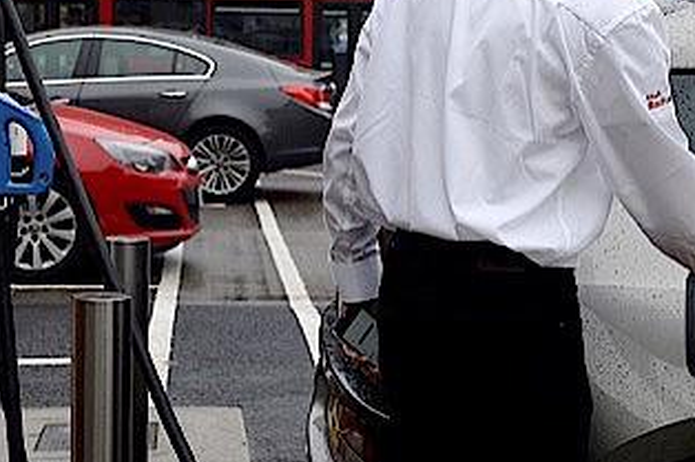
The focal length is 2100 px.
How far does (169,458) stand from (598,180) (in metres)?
4.17

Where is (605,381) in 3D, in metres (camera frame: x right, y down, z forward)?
(0.51, 0.30, 4.14)

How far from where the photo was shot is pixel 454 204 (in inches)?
138

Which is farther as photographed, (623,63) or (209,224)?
(209,224)

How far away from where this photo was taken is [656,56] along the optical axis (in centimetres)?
348

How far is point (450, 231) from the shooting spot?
3.51 metres

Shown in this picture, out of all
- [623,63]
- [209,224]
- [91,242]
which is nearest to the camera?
[623,63]

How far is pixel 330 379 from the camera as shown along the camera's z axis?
4.55 m

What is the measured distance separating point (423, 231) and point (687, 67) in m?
1.08

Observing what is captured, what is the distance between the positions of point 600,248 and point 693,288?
21 cm

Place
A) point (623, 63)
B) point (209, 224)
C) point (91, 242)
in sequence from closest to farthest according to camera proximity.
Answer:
1. point (623, 63)
2. point (91, 242)
3. point (209, 224)

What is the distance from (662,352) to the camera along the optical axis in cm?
413

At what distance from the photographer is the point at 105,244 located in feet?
14.1

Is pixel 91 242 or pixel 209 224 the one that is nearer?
pixel 91 242

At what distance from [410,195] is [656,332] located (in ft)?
2.62

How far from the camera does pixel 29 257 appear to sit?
39.8 ft

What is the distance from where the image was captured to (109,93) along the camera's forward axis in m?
17.9

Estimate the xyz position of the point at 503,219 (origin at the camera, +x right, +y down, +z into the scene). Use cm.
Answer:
(26, -2, 349)

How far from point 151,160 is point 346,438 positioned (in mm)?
8184

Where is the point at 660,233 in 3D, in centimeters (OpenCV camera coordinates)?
(53, 0, 360)

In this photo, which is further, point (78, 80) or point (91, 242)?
point (78, 80)

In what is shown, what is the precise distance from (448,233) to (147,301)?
2099 millimetres

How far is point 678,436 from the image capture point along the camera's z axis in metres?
4.11
